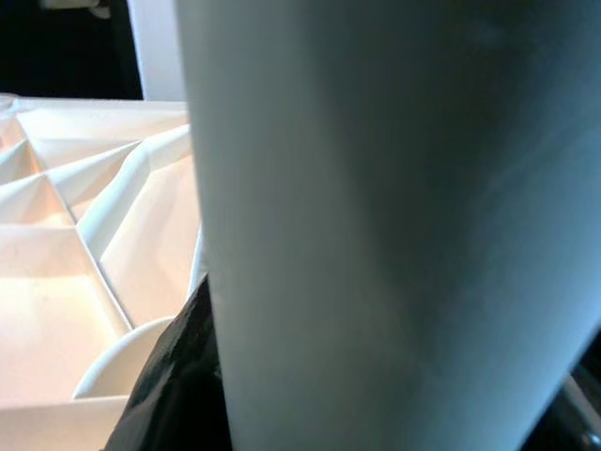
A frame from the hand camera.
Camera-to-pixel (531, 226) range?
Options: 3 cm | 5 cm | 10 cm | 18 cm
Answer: 5 cm
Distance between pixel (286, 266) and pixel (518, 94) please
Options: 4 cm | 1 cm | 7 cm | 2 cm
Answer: 4 cm
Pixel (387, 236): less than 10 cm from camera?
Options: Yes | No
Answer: Yes
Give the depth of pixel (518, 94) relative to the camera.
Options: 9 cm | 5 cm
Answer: 5 cm
